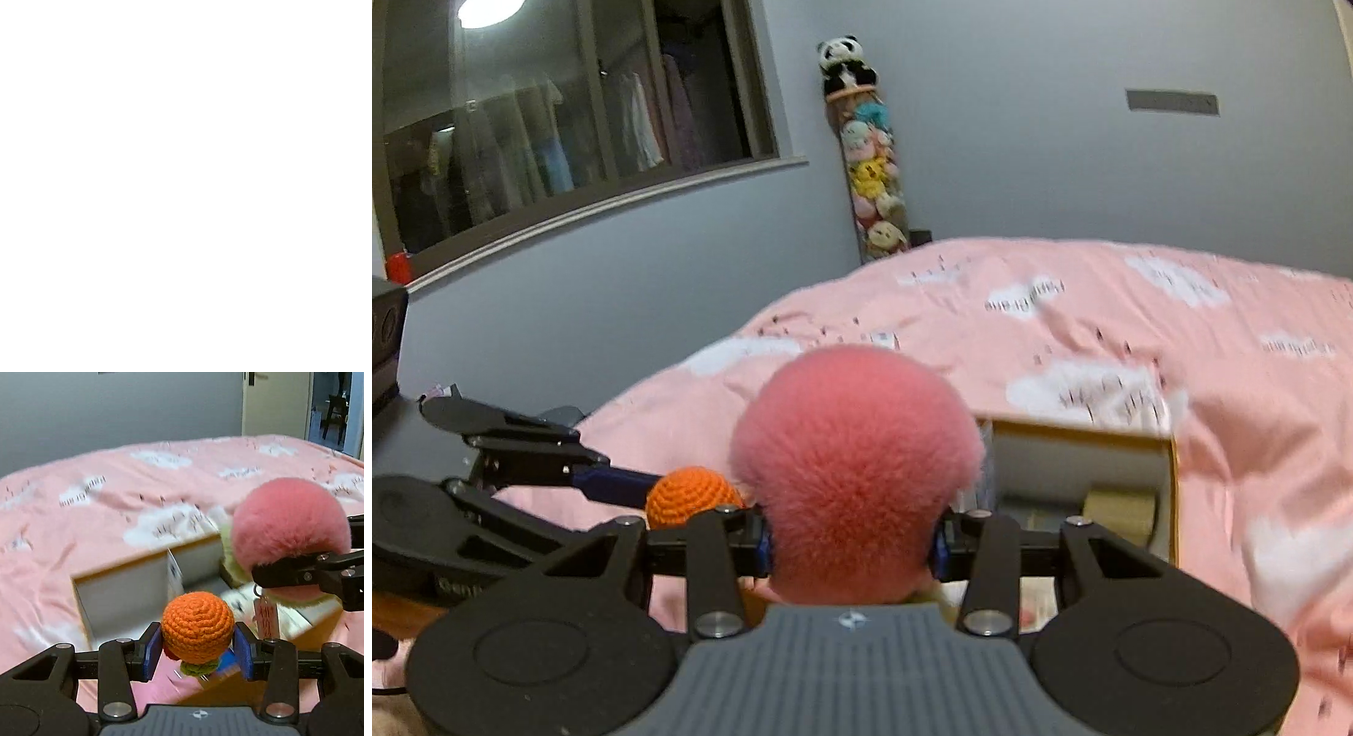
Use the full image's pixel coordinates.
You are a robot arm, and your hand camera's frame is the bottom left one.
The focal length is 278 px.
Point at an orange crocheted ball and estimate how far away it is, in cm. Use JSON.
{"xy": [197, 622], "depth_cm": 13.5}
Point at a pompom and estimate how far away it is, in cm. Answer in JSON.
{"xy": [288, 526], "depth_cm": 15.5}
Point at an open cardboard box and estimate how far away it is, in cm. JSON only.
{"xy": [120, 590], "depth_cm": 40.0}
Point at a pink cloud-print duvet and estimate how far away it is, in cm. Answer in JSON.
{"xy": [49, 524], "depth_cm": 65.1}
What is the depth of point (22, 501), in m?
0.776
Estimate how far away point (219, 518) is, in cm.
60.4
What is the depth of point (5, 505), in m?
0.784
